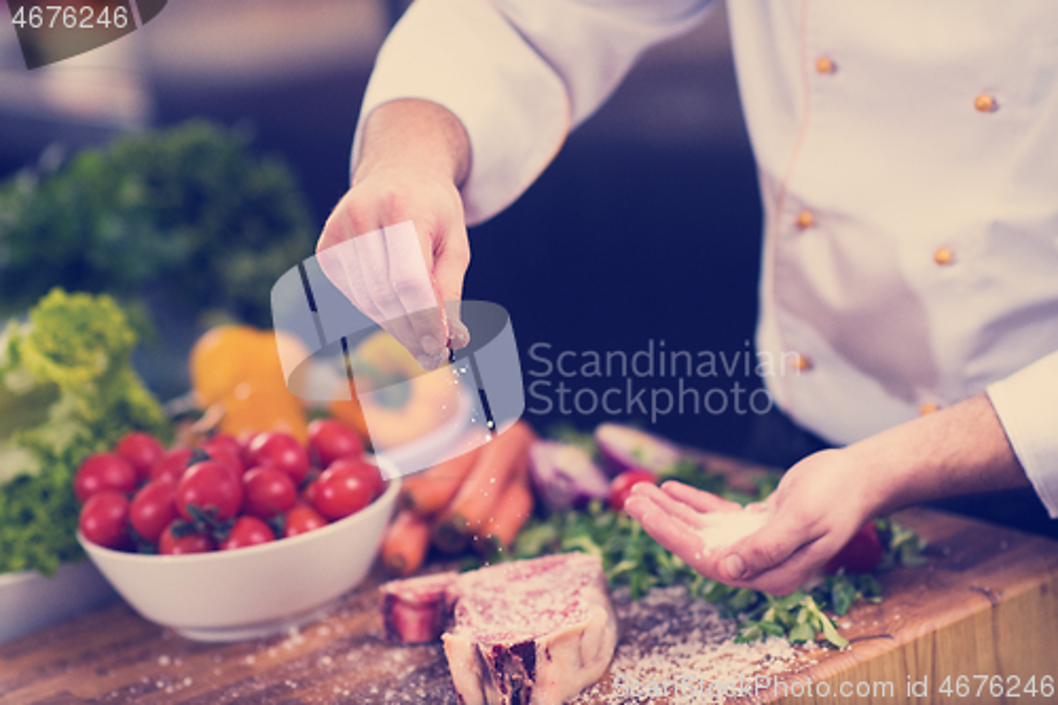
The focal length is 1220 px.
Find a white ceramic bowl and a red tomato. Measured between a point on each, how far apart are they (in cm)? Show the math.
White ceramic bowl: at (248, 579), depth ≈ 87.4 cm
Red tomato: at (208, 492), depth ≈ 87.3 cm
Difference across the image ≈ 6.8 cm
Depth difference = 87.4 − 87.3 = 0.1 cm
Total distance = √(difference across the image² + depth difference²) = √(6.8² + 0.1²) = 6.8 cm
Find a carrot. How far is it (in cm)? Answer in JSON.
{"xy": [483, 485], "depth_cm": 96.4}
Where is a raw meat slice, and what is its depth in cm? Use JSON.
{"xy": [530, 631], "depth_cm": 79.3}
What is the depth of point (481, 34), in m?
0.936
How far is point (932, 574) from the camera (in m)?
0.877
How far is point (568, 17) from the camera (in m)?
0.977
